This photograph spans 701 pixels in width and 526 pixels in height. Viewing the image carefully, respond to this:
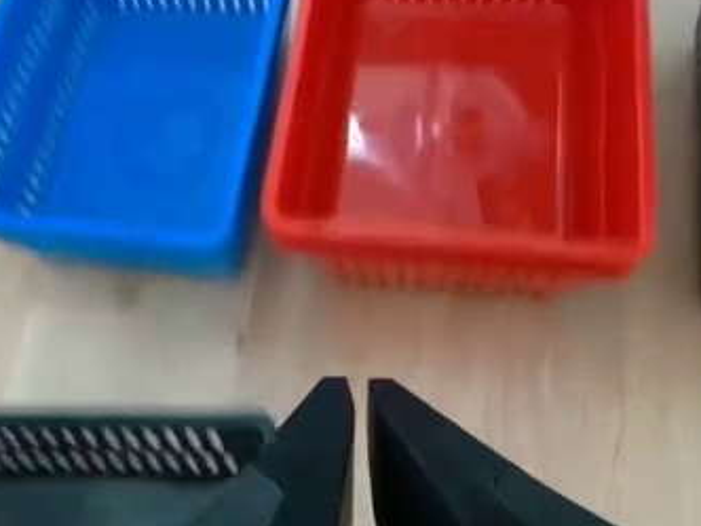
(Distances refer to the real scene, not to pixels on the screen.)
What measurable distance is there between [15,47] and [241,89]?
9.5 cm

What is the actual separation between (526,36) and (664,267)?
0.114 m

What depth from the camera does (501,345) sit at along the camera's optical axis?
26.0 centimetres

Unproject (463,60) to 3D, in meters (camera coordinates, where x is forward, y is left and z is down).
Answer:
(0.303, -0.048, -0.087)

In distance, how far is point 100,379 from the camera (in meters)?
0.262

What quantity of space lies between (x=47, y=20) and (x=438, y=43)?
16.9 centimetres

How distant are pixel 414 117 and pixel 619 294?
10.8cm

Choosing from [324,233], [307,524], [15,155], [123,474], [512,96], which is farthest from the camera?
[512,96]

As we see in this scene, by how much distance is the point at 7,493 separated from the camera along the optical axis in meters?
0.246

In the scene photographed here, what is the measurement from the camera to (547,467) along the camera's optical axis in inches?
9.50

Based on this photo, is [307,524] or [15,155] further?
[15,155]

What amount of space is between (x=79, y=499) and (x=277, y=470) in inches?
8.19

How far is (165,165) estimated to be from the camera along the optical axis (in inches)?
11.67

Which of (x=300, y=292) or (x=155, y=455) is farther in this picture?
(x=300, y=292)

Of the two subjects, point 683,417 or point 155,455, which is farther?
point 683,417

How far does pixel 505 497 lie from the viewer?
66mm

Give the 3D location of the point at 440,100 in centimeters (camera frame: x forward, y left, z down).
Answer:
(29.6, -3.7, -6.9)

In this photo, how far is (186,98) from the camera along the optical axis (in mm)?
309

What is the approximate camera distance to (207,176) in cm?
29.3

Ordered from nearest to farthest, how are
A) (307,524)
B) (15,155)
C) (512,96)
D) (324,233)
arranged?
(307,524) → (324,233) → (15,155) → (512,96)

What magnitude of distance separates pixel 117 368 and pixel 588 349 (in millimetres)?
180

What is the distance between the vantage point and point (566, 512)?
0.207ft

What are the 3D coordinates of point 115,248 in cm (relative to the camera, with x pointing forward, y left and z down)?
(23.4, 8.2, -0.5)
